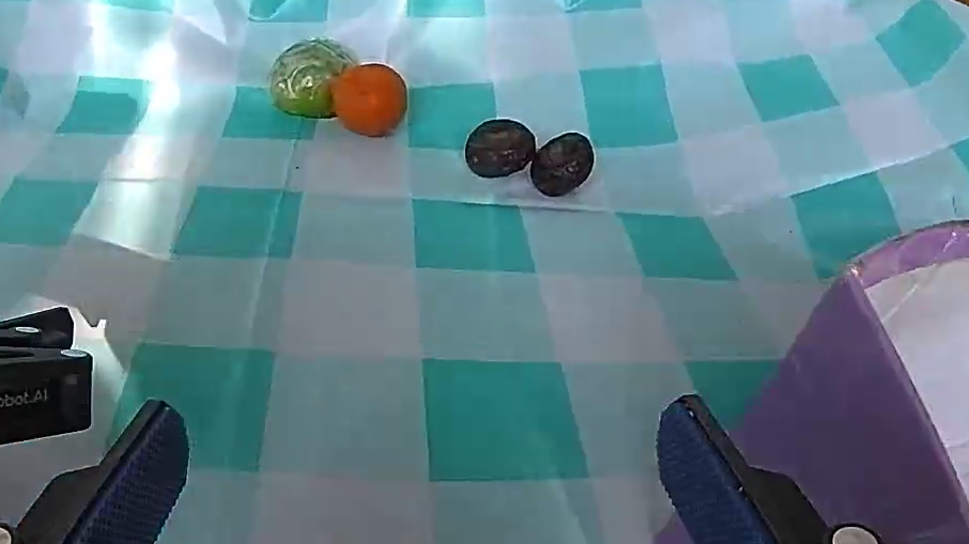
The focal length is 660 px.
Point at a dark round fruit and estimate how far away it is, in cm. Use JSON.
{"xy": [500, 149], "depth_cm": 35.5}
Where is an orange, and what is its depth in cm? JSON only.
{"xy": [368, 95], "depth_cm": 37.7}
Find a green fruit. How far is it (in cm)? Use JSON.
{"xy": [303, 72], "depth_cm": 39.2}
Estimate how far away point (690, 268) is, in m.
0.320
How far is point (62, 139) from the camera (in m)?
0.361
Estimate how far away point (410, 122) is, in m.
0.408
